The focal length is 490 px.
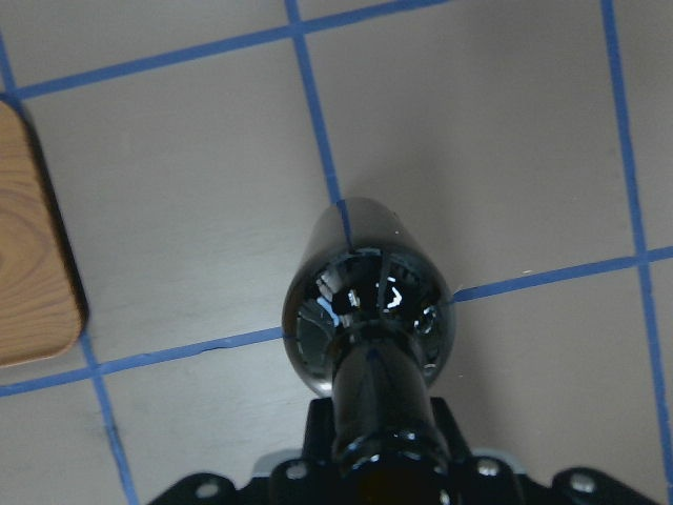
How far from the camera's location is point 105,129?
1.321 feet

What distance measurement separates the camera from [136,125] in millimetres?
402

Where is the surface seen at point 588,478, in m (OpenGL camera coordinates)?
(0.054, -0.049, -0.105)

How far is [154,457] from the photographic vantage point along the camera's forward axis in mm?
441

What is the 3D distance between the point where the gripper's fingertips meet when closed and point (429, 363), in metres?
0.044

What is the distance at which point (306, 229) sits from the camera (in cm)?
41.1

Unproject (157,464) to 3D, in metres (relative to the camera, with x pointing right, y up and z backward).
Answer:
(-0.167, -0.194, -0.442)

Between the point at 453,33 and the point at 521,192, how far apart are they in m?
0.139

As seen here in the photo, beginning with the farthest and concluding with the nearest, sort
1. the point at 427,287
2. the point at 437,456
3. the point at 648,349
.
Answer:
the point at 648,349
the point at 427,287
the point at 437,456

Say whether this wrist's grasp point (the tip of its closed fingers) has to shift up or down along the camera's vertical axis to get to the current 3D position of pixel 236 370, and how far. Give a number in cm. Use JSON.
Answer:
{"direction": "down", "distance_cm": 4.7}

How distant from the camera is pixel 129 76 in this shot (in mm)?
397

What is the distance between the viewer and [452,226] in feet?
1.340

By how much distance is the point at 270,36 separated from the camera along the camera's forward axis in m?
0.391

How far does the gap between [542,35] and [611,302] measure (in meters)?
0.229

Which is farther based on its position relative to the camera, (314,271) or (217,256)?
(217,256)

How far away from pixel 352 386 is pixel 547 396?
1.129ft

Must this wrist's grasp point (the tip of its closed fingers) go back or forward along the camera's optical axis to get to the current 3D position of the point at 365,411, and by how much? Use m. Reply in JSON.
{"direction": "back", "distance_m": 0.032}

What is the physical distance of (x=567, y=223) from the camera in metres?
0.406

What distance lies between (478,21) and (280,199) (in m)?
0.214

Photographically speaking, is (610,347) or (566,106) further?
(610,347)

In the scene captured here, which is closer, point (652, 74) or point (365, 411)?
point (365, 411)

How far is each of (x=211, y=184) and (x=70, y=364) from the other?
0.673 ft

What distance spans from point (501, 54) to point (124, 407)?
0.441 metres

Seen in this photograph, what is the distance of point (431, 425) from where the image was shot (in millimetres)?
128

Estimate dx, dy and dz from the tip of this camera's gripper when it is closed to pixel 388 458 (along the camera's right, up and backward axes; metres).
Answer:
(-0.001, 0.011, 0.048)

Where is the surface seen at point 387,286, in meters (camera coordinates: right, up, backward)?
(0.018, -0.014, -0.189)

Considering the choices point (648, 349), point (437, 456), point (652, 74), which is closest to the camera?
point (437, 456)
